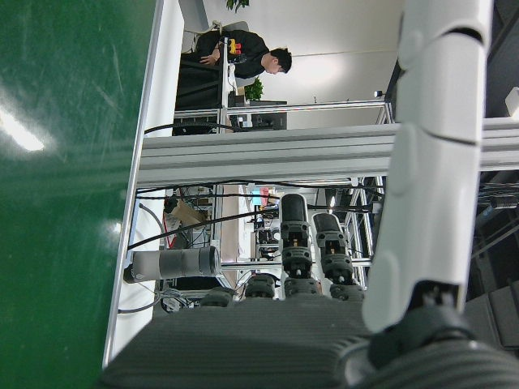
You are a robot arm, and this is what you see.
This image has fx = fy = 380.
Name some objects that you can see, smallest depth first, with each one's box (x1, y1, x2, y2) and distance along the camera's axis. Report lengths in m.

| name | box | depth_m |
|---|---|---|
| aluminum profile frame | [137, 118, 519, 188] | 0.459 |
| gray cylinder | [124, 246, 220, 282] | 0.901 |

